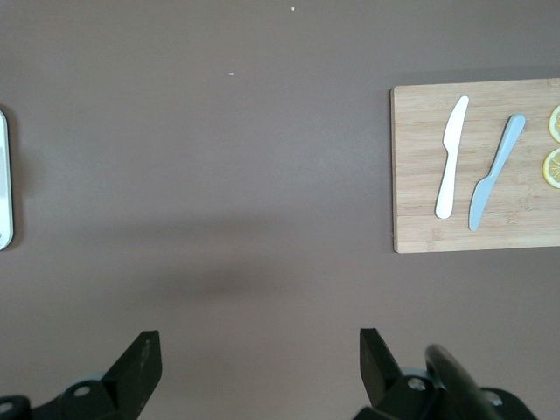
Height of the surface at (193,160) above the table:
0.0 cm
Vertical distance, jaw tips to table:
33.9 cm
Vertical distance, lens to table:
49.8 cm
